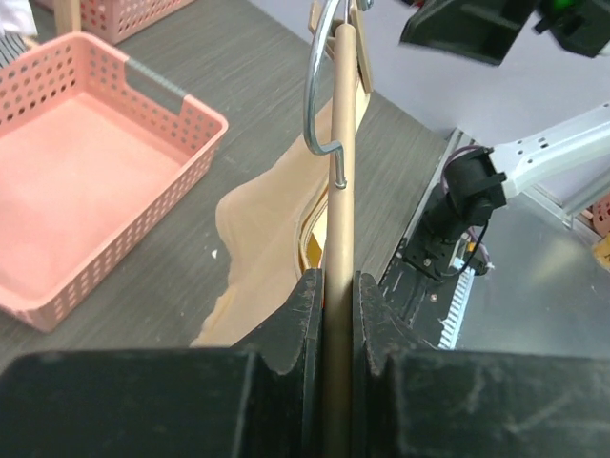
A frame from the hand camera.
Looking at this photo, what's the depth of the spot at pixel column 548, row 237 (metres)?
0.763m, roughly.
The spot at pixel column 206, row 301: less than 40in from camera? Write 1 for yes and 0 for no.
1
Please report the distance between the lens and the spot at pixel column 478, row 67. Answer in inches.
29.8in, roughly.
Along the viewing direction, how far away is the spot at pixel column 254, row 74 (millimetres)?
Depth: 712mm.
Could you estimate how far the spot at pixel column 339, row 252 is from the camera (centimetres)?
I'd say 14.1cm.
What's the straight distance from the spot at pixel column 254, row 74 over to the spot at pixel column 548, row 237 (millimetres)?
Roughly 628mm.
